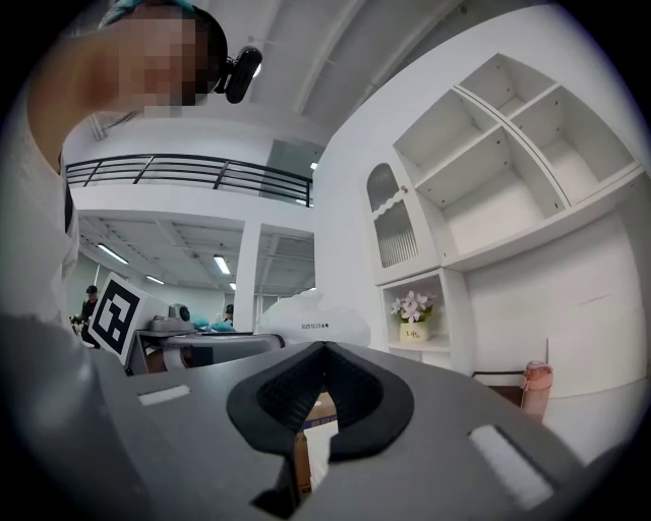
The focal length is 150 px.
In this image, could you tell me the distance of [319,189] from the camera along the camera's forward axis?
86.03 inches

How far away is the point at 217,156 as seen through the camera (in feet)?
7.327

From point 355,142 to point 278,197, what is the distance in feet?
5.105

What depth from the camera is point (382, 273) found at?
2.055 ft

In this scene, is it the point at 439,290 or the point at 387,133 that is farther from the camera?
the point at 387,133

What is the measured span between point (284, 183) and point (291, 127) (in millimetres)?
1461

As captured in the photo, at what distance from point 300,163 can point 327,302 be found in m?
3.539

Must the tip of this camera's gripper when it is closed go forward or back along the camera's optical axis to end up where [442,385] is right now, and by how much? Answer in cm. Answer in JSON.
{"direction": "back", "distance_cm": 6.4}

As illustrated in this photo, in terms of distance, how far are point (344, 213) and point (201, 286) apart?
5557mm

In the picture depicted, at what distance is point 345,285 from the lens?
51.56 inches

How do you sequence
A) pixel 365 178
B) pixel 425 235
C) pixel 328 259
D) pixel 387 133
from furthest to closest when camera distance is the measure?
1. pixel 328 259
2. pixel 387 133
3. pixel 365 178
4. pixel 425 235

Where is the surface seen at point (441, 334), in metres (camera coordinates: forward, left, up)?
(0.535, -0.497, -0.314)

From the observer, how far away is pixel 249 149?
263.8 cm

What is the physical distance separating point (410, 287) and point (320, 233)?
1.491 m

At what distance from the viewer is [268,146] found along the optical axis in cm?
276.4

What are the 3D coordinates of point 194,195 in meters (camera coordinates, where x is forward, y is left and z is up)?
(1.624, 1.789, 0.893)

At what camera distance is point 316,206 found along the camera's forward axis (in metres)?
2.232

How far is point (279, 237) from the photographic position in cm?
228.1

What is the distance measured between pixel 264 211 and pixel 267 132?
2.098 metres

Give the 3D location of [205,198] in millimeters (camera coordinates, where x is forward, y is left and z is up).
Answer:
(1679, 1619, 842)

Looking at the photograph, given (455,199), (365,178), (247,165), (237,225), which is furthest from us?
(247,165)

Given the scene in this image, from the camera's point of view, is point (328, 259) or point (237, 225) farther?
point (237, 225)

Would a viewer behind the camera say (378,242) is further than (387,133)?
No

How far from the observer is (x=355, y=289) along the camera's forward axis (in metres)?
1.173

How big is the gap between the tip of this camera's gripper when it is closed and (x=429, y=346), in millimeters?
530

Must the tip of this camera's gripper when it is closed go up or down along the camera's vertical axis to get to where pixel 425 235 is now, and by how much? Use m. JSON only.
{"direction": "up", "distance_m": 0.140}

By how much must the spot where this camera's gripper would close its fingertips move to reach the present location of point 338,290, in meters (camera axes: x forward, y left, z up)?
(1.305, -0.117, -0.217)
